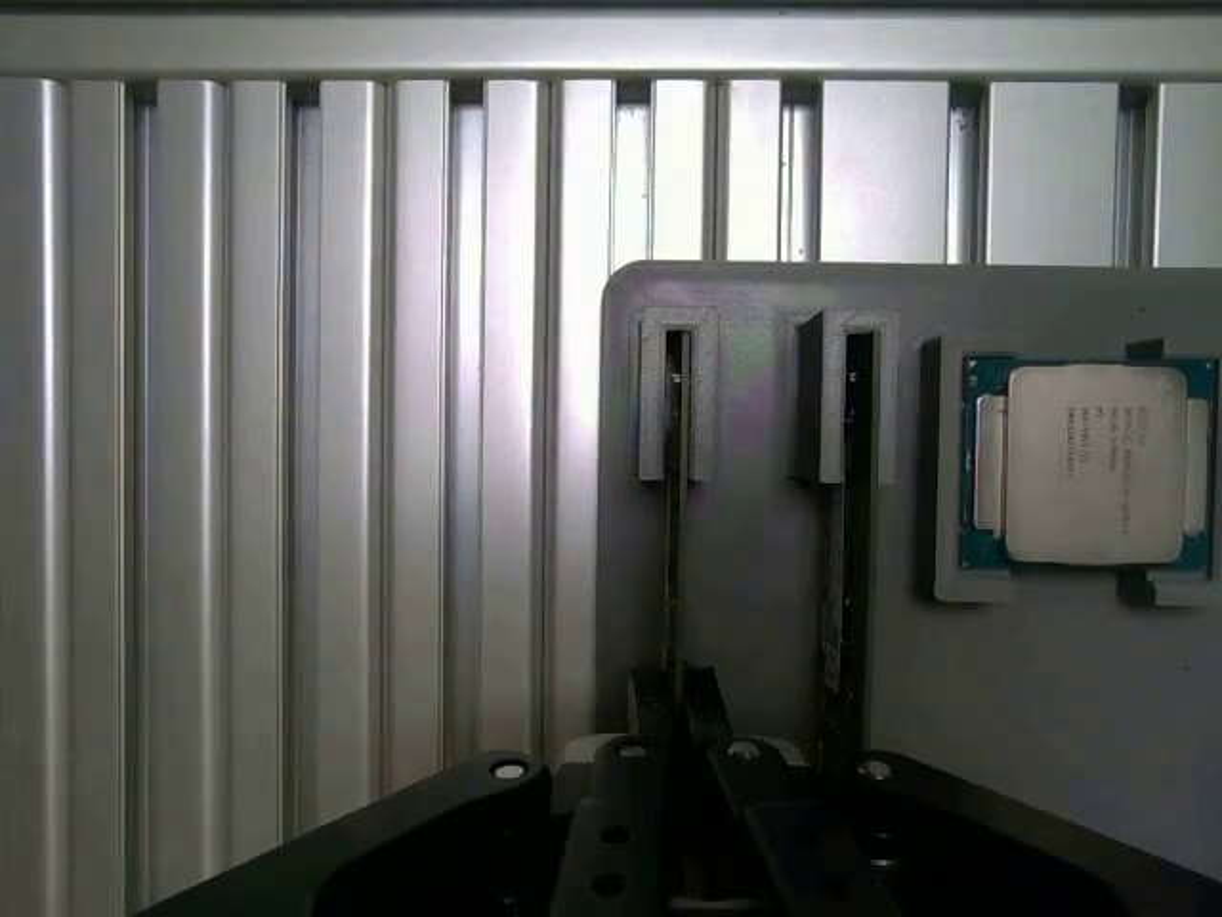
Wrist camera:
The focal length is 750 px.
(1) Is the square silver processor chip near (1096, 465)'s width under 8cm? True or false?
Solution: true
(2) distance from the grey holder plate near (755, 574) to the square silver processor chip near (1096, 465) (cm)? Round it. Use a full sentence.
Solution: The distance of the grey holder plate near (755, 574) from the square silver processor chip near (1096, 465) is about 8cm.
